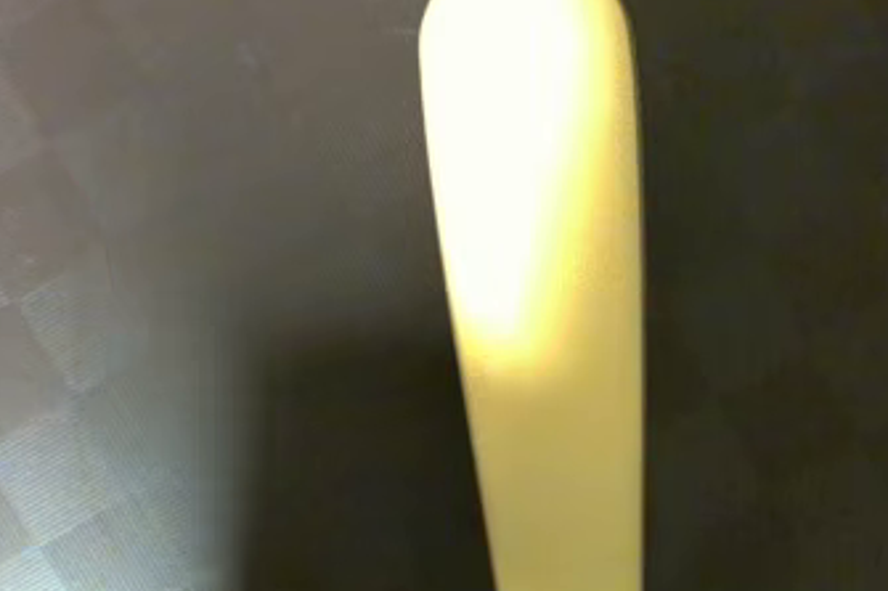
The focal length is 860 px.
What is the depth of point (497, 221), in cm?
8.2
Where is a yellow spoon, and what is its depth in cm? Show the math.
Pixel: (526, 27)
Edge pixels: (473, 432), (640, 423)
Apparent size = sqrt((640 - 473)^2 + (432 - 423)^2) = 167 px
Actual size ≈ 1.7 cm
Distance from the camera = focal length * actual size / apparent size = 860 * 1.7 / 167 = 8.8 cm
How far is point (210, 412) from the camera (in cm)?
9.9
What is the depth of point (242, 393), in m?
0.099
